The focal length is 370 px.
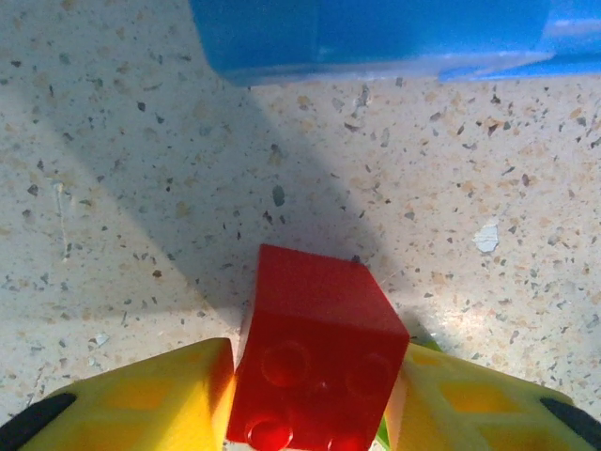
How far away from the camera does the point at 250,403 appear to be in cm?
7.5

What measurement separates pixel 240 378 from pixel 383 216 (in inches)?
2.27

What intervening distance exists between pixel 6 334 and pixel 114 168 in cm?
6.0

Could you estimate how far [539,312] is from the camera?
0.117 m

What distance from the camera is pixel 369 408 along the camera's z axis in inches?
3.01

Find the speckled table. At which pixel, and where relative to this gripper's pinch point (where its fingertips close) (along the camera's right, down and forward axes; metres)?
(142,187), offset (-0.043, -0.044, 0.004)

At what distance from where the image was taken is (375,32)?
0.040 m

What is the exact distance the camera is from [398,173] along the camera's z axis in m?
0.101

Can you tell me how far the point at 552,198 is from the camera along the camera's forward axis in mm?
107

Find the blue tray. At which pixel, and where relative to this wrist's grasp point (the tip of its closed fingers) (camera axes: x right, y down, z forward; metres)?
(376, 38), offset (0.007, -0.055, -0.053)

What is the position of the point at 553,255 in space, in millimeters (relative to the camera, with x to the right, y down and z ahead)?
(78, 9, 112)

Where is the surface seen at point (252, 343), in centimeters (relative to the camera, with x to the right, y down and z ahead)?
(-0.9, 2.3, 7.2)

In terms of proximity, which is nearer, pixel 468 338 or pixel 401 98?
pixel 401 98

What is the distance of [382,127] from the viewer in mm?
97

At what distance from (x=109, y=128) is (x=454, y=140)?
0.300 feet

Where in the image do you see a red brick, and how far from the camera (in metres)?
(314, 320), 0.071 metres

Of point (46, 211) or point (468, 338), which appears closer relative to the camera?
point (46, 211)

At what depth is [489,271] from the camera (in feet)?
0.366

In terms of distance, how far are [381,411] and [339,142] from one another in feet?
0.214
